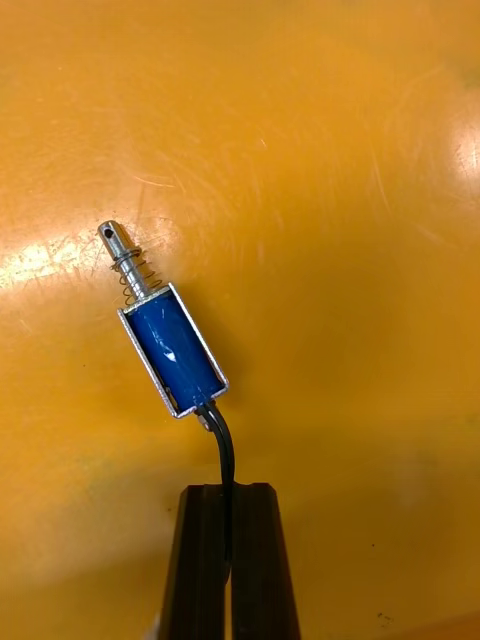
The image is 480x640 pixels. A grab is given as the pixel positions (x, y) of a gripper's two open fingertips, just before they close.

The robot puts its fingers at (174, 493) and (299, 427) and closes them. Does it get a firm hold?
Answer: No

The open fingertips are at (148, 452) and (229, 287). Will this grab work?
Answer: No

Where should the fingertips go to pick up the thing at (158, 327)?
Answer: [[112, 390], [244, 321]]

